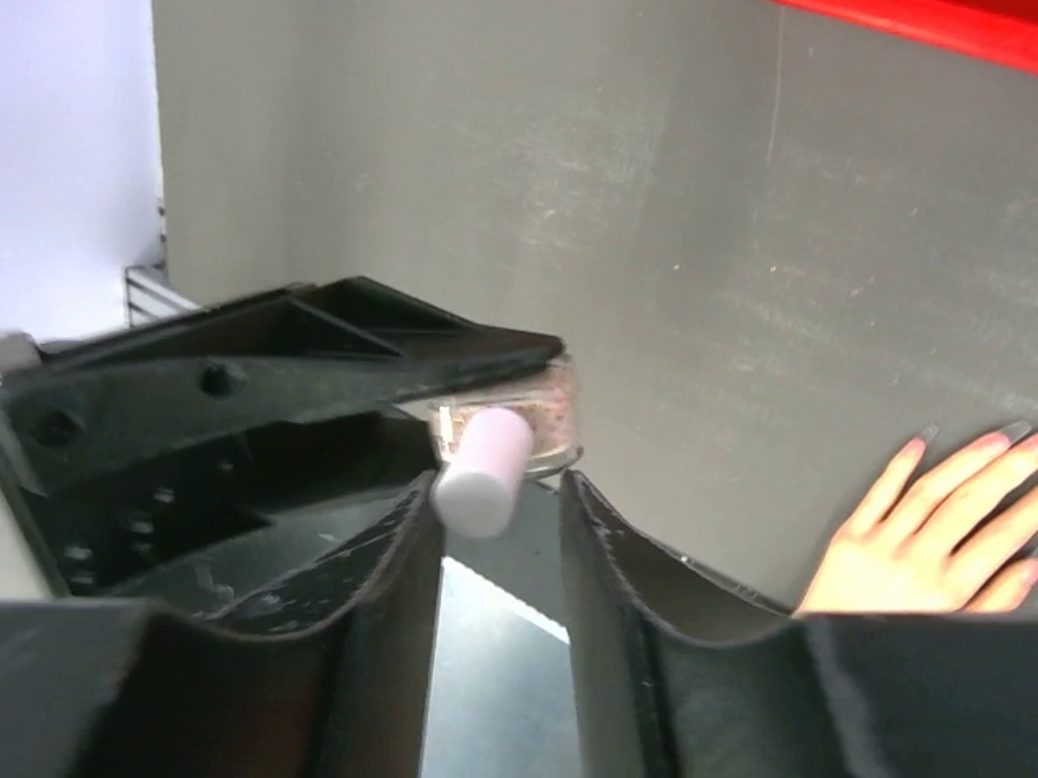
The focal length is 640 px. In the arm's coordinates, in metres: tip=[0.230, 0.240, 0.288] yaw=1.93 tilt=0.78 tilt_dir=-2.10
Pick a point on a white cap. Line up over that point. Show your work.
White cap: pixel (477, 487)
Going straight down, the gripper lands at: (520, 468)
Offset right in the image ~ 0.010 m, ignoring height (the point only appears left of the landing spot because of the viewpoint)
Offset up in the image ~ 0.009 m, ignoring height (the point only appears below the landing spot because of the viewpoint)
Image right, in the arm's axes = (cos(yaw), sin(yaw)) = (cos(1.93), sin(1.93)) = (-0.352, 0.936)
Image up, in the arm's axes = (-sin(yaw), cos(yaw)) = (-0.936, -0.352)
Move = offset right * image right + offset up * image up = 0.010 * (-0.352, 0.936) + 0.009 * (-0.936, -0.352) = (-0.012, 0.006) m
New position = tip + move = (0.230, 0.240) + (-0.012, 0.006) = (0.218, 0.246) m
Distance to move = sqrt((-0.012)**2 + 0.006**2) = 0.013 m
Already lined up (within 0.02 m)? 0.013 < 0.02, so yes
